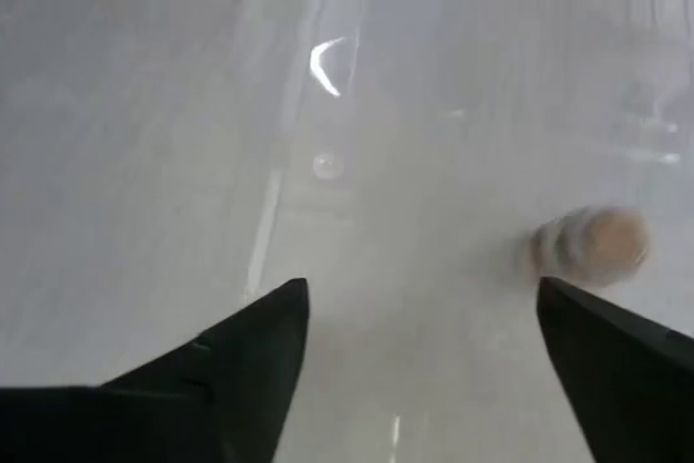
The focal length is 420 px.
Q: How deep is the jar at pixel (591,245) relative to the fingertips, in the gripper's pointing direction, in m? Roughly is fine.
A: approx. 0.09 m
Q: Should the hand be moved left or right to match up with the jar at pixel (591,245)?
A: right
